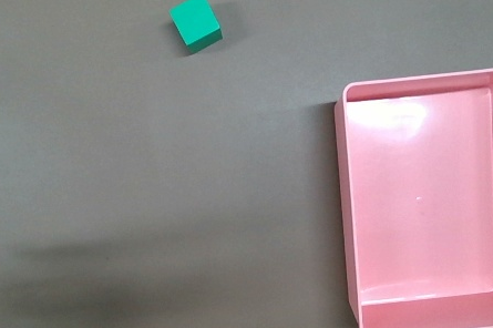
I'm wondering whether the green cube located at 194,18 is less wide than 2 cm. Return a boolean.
False
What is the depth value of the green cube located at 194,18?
53.4 cm.
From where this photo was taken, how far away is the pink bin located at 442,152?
60.5 cm.
